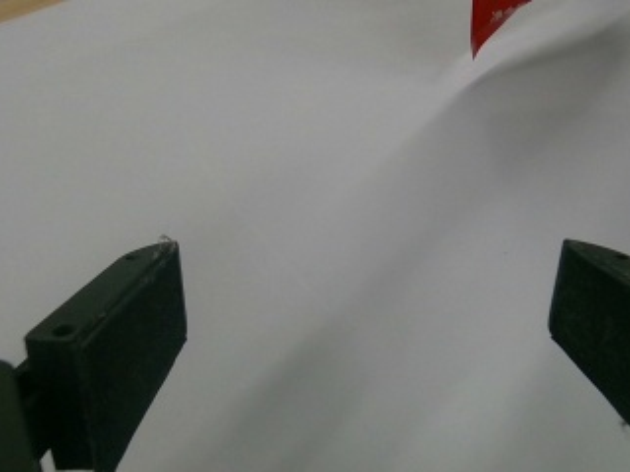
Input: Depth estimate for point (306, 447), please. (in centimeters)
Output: Around 13.3 centimeters
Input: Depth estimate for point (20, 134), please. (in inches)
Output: Around 8.8 inches
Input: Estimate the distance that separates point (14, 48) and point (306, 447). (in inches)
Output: Around 11.7 inches
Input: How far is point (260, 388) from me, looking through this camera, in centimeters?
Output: Around 14.4 centimeters
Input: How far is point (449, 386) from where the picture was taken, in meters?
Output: Around 0.143 meters
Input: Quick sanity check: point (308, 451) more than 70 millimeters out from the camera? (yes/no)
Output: Yes
